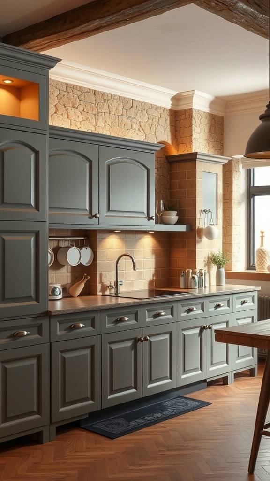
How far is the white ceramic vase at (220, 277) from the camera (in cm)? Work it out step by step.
Edge pixels: (220, 268), (220, 285)
True size ≈ 19.8 cm
Size in pixels = 285 - 268 = 17 px
Focal length ≈ 540 px
Distance from the camera = focal length * true size / size in pixels = 540 * 19.8 / 17 = 628.9 cm
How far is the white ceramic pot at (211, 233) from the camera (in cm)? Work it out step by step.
Edge pixels: (203, 232), (218, 232)
True size ≈ 16.6 cm
Size in pixels = 218 - 203 = 15 px
Distance from the camera = focal length * true size / size in pixels = 540 * 16.6 / 15 = 597.6 cm
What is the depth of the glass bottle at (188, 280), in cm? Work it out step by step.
Edge pixels: (188, 269), (187, 288)
True size ≈ 20.8 cm
Size in pixels = sqrt((188 - 187)^2 + (288 - 269)^2) = 19 px
Distance from the camera = focal length * true size / size in pixels = 540 * 20.8 / 19 = 591.2 cm
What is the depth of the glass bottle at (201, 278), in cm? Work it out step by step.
Edge pixels: (201, 269), (201, 288)
True size ≈ 20.4 cm
Size in pixels = 288 - 269 = 19 px
Distance from the camera = focal length * true size / size in pixels = 540 * 20.4 / 19 = 579.8 cm
